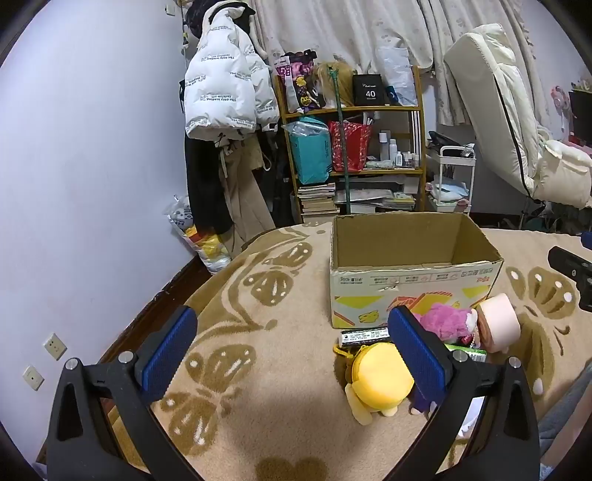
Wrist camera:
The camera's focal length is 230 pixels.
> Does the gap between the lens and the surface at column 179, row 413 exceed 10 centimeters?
Yes.
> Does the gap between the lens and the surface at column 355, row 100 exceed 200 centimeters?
No.
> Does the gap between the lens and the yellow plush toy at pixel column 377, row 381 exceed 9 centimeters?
Yes.
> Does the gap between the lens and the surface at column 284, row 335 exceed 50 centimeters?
No.
